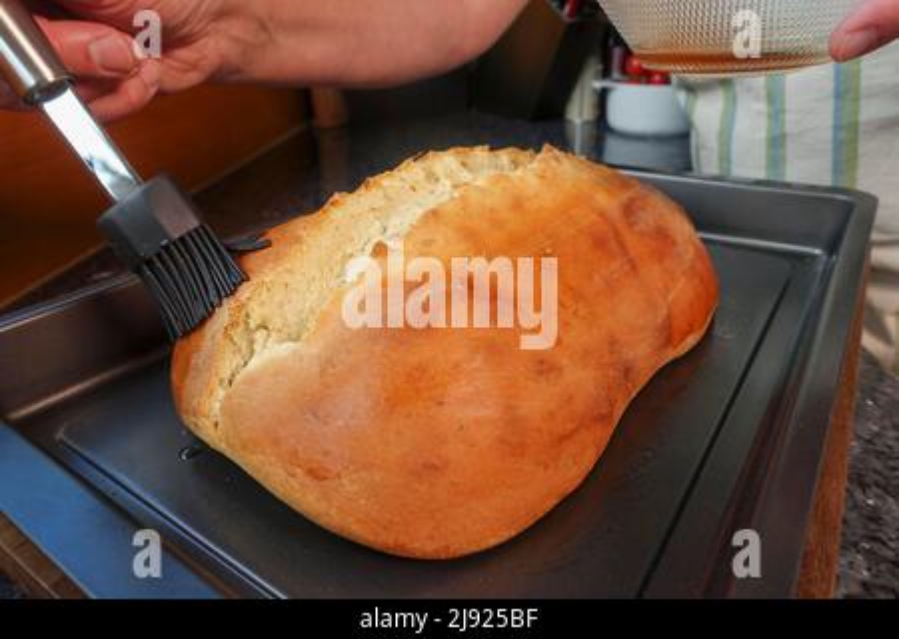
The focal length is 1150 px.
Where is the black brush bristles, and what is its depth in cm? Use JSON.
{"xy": [172, 254], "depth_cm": 54.9}
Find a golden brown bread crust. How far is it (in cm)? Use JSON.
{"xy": [452, 388], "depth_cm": 50.7}
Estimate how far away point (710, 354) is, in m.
0.628
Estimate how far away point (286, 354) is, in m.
0.525
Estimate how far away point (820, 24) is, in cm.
49.3
